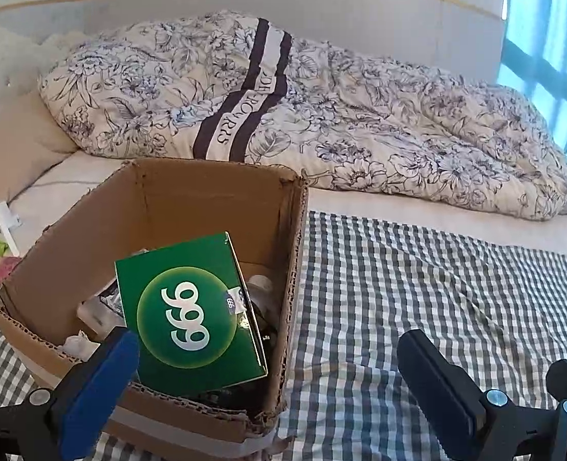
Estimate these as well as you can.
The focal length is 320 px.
Input: distance from camera to the point at 260,123?
A: 70.5 centimeters
B: 43.7 centimeters
Output: A
Input: distance from camera to the point at 368,367?
A: 31.2 centimeters
B: 15.8 centimeters
Output: A
Input: distance from camera to the point at 490,295?
A: 181.4 centimeters
B: 19.1 centimeters
C: 85.6 centimeters
D: 40.4 centimeters
Output: D
Input: distance from camera to the point at 452,320?
A: 36.8 centimeters
B: 75.1 centimeters
Output: A
Input: distance from camera to the point at 69,150?
A: 72.2 centimeters
B: 582.7 centimeters
C: 144.8 centimeters
D: 290.4 centimeters
Output: A
